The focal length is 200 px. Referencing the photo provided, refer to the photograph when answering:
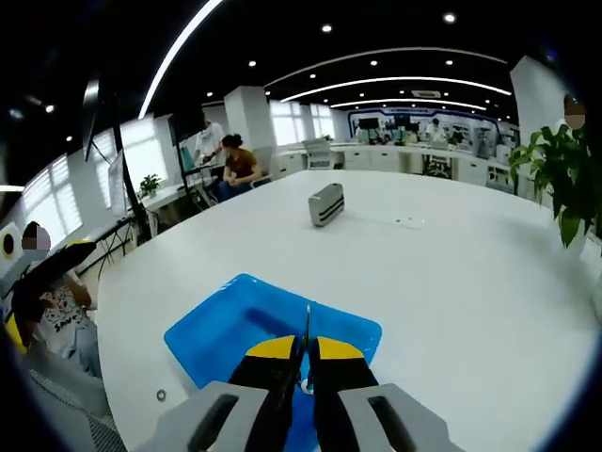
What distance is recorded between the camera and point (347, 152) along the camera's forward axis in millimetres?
2463

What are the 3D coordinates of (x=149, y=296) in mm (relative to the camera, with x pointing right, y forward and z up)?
(-291, 280, -104)

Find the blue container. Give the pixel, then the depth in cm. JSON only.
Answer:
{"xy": [245, 329], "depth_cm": 21.0}

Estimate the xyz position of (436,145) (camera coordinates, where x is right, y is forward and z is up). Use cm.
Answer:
(276.6, 311.4, 198.0)

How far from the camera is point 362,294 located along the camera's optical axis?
0.242 meters

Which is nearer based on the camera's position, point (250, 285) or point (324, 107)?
point (250, 285)

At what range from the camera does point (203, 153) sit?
7.215 feet

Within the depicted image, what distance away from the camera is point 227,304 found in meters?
0.207

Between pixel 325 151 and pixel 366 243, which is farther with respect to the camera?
pixel 325 151

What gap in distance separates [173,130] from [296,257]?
1.997 meters

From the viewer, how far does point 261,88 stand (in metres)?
3.166

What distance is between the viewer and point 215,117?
12.208ft

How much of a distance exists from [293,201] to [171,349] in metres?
0.545

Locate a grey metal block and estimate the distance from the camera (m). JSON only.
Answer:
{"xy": [326, 202], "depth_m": 0.417}

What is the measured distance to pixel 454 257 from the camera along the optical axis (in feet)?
0.863

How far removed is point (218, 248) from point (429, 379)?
17.07 inches

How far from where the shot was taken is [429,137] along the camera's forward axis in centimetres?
370.5

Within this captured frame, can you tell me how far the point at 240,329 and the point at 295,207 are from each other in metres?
0.413

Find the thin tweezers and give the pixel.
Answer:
(307,332)

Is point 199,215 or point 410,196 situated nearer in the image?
point 410,196
